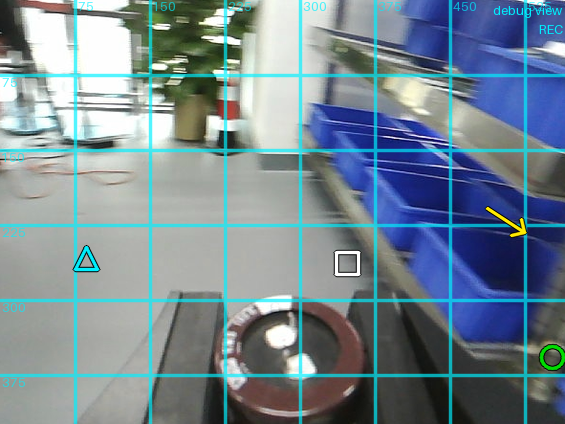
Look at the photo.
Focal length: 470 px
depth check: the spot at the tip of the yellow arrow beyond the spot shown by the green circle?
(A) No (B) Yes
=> B
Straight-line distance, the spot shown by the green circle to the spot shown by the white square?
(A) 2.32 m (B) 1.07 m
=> B
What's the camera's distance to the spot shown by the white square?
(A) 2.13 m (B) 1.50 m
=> A
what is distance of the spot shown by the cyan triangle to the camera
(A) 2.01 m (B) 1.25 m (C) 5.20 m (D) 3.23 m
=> A
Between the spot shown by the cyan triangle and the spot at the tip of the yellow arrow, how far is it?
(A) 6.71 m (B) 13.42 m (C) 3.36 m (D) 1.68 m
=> D
